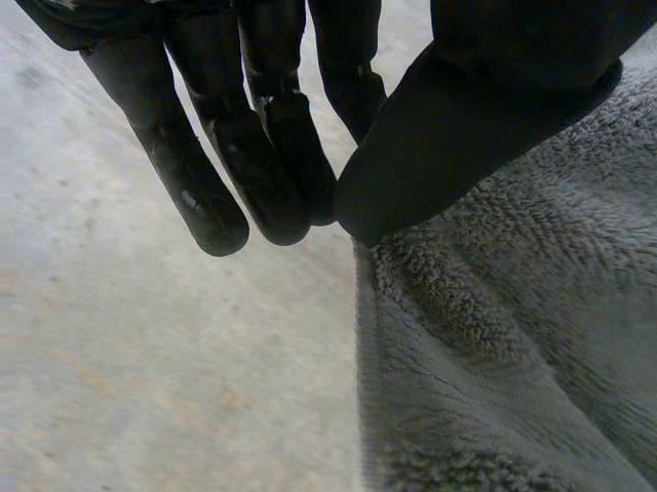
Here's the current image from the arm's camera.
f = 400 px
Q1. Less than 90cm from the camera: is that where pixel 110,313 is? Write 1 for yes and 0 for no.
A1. 1

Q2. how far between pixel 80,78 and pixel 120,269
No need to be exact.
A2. ~39cm

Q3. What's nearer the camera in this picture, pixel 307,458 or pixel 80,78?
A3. Pixel 307,458

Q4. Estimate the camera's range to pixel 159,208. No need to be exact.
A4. ~70cm

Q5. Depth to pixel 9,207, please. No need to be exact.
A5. ~66cm

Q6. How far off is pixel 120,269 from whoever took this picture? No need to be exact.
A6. ~66cm

